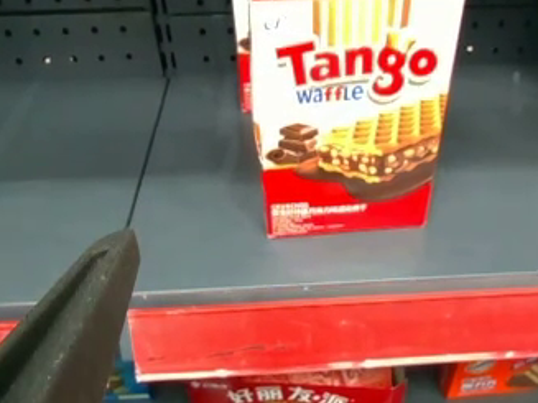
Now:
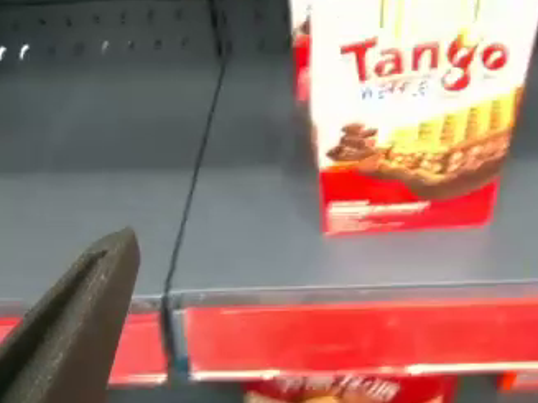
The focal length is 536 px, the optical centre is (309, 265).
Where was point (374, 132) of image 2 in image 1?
[312, 135]
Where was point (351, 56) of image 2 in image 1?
[287, 59]
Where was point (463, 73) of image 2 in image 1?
[393, 78]
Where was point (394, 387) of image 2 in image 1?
[342, 400]
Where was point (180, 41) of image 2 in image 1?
[124, 56]
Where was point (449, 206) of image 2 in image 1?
[387, 208]
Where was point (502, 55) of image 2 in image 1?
[429, 61]
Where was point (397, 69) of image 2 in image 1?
[332, 73]
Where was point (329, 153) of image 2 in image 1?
[270, 156]
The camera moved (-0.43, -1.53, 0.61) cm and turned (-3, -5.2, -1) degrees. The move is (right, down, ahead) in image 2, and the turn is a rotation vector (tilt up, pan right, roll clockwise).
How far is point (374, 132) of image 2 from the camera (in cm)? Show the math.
In image 1: (312, 135)
Lens distortion: small
Without the rotation = (312, 135) rotated by (3, 5.2, 1) degrees = (364, 105)
Parallax in y = 105 − 132 = -27 px
Pixels from centre = 105 − 265 = -160 px
Depth = (focal length × move down − pixels from centre × move ahead) / parallax = (536 × (-1.53) − (-160) × 0.61) / (-27) = (-820.08 − (-97.6)) / (-27) = -722.48 / (-27) = 26.8 cm
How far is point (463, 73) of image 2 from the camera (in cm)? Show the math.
In image 1: (393, 78)
Lens distortion: small
Without the rotation = (393, 78) rotated by (3, 5.2, 1) degrees = (450, 44)
Parallax in y = 44 − 73 = -29 px
Pixels from centre = 44 − 265 = -221 px
Depth = (focal length × move down − pixels from centre × move ahead) / parallax = (536 × (-1.53) − (-221) × 0.61) / (-29) = (-820.08 − (-134.81)) / (-29) = -685.27 / (-29) = 23.6 cm
